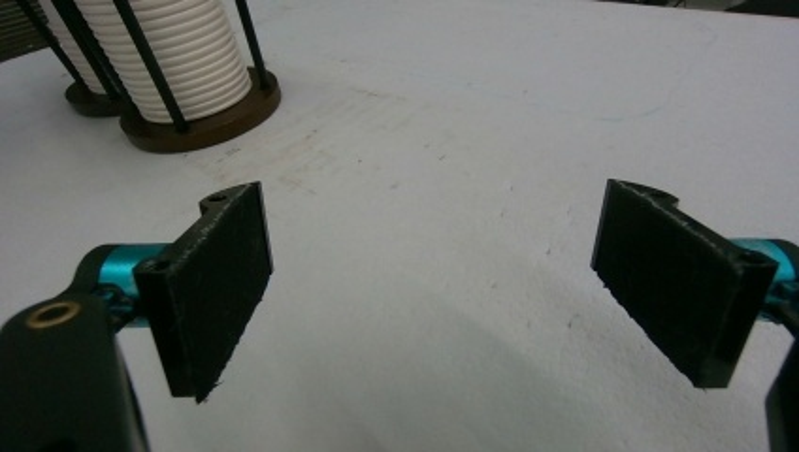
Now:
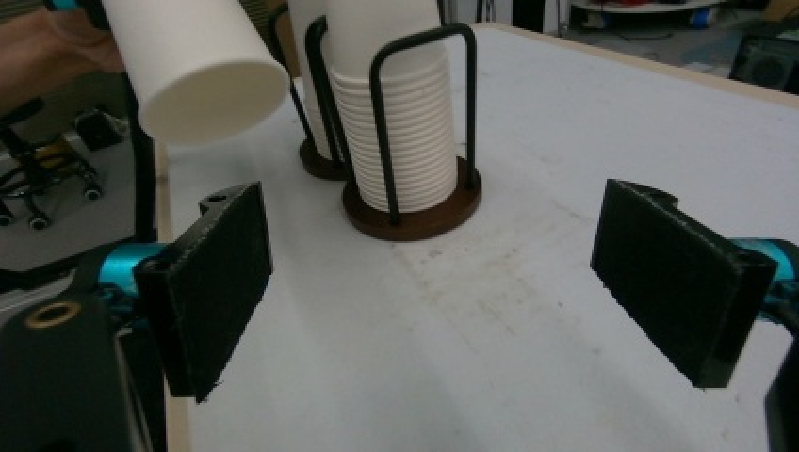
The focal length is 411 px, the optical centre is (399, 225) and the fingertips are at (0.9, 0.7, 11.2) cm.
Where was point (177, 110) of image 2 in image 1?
out of view
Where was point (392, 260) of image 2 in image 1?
[184, 167]
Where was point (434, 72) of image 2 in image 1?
out of view
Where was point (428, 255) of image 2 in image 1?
[225, 154]
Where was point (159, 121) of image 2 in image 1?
out of view
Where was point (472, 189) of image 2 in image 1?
[267, 88]
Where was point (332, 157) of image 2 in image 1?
[107, 91]
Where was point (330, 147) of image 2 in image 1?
[103, 83]
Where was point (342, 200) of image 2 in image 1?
[121, 129]
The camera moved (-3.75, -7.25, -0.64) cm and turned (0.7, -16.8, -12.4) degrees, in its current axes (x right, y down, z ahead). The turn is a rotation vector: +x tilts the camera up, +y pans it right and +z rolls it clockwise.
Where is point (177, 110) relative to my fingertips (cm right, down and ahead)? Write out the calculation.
In image 1: out of view, so can't triangulate
Depth by eye ≈ 18.2 cm
Right of the camera = (x − centre x) × depth / focal length = (177 − 399) × 18.2 / 411 = -9.8 cm
Down from the camera = (y − centre y) × depth / focal length = (110 − 225) × 18.2 / 411 = -5.1 cm
Offset = (right, down, depth) − fingertips = (-9.8, -5.1, 18.2) − (0.9, 0.7, 11.2) = (-10.7, -5.8, 7.0) cm
Between the fingers? no
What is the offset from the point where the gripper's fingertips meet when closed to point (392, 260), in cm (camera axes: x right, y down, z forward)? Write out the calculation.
In image 1: (184, 167)
Lens distortion: small
Corrected for the turn = (184, 167) rotated by (-0.7, 16.8, 12.4) degrees = (335, 149)
Disparity in y = 149 − 260 = -111 px
Pixels from centre = 149 − 225 = -76 px
Depth = (focal length × move down − pixels from centre × move ahead) / disparity = (411 × (-7.25) − (-76) × (-0.64)) / (-111) = (-2979.75 − 48.64) / (-111) = -3028.39 / (-111) = 27.3 cm
Right of the camera = (x − centre x) × depth / focal length = (392 − 399) × 27.3 / 411 = -0.5 cm
Down from the camera = (y − centre y) × depth / focal length = (260 − 225) × 27.3 / 411 = 2.3 cm
Offset = (right, down, depth) − fingertips = (-0.5, 2.3, 27.3) − (0.9, 0.7, 11.2) = (-1.4, 1.6, 16.1) cm
Between the fingers? no
